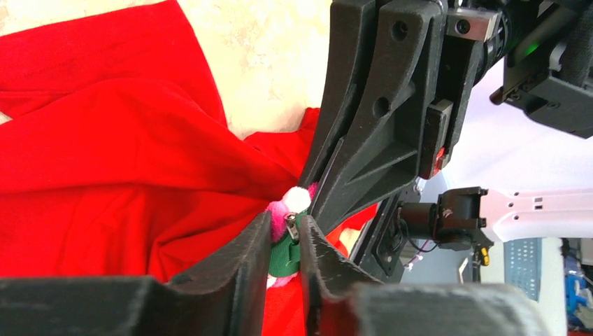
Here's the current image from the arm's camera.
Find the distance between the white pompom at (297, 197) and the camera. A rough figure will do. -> 15 cm
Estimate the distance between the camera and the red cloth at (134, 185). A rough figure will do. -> 21 cm
